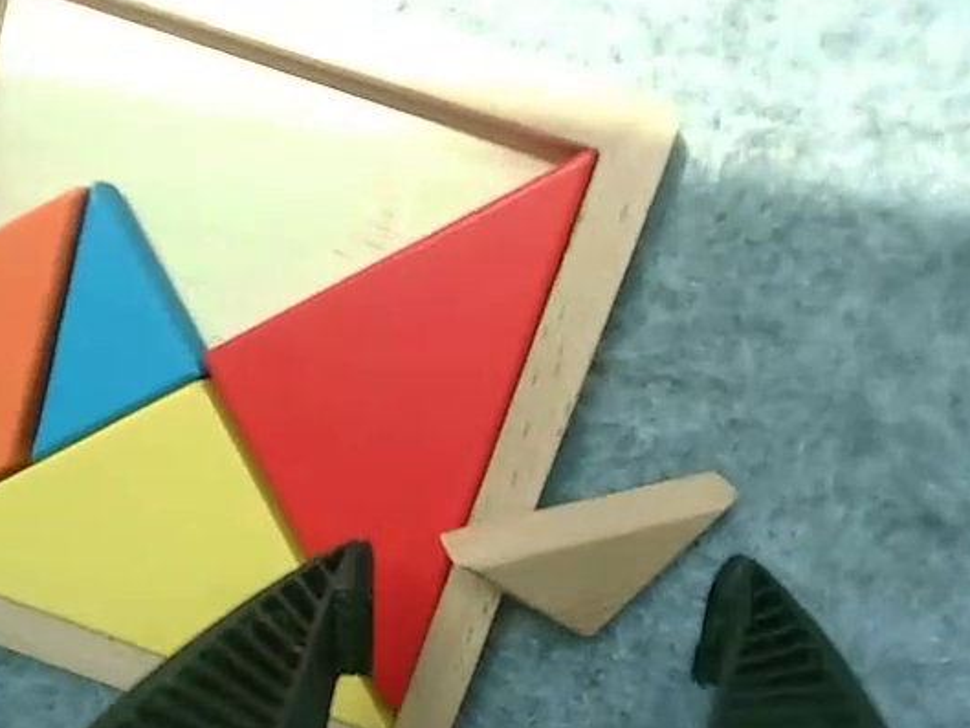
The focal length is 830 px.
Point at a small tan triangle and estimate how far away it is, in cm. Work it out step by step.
Position in the image: (574, 558)
Edges: (585, 501), (611, 617)
Size in the image = √((611 − 585)² + (617 − 501)²) = 119 px
Real size ≈ 2.0 cm
Distance = focal length × real size ÷ size in the image = 830 × 2.0 ÷ 119 = 13.9 cm
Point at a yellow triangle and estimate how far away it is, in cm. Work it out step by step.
Position in the image: (142, 530)
Edges: (45, 461), (142, 648)
Size in the image = √((142 − 45)² + (648 − 461)²) = 211 px
Real size ≈ 3.6 cm
Distance = focal length × real size ÷ size in the image = 830 × 3.6 ÷ 211 = 14.2 cm
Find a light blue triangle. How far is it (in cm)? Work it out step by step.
Position in the image: (131, 347)
Edges: (60, 319), (202, 350)
Size in the image = √((202 − 60)² + (350 − 319)²) = 145 px
Real size ≈ 2.4 cm
Distance = focal length × real size ÷ size in the image = 830 × 2.4 ÷ 145 = 13.7 cm
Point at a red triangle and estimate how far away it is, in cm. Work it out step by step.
Position in the image: (367, 397)
Edges: (236, 337), (497, 431)
Size in the image = √((497 − 236)² + (431 − 337)²) = 277 px
Real size ≈ 4.5 cm
Distance = focal length × real size ÷ size in the image = 830 × 4.5 ÷ 277 = 13.5 cm
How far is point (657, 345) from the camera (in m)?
0.134
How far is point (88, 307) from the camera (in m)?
0.137
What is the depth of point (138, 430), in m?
0.138
